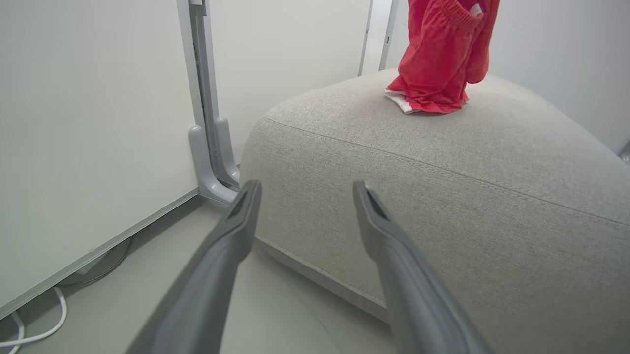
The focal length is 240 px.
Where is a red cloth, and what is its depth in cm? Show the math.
Location: (445, 58)
Edges: (408, 47), (488, 60)
Span in the image = √((488 - 408)² + (60 - 47)²) = 81 px
Real span ≈ 10.3 cm
Distance = focal length × real span / span in the image = 240 × 10.3 / 81 = 30.5 cm
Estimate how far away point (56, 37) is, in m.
0.305
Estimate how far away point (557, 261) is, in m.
0.213
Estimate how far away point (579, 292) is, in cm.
20.9
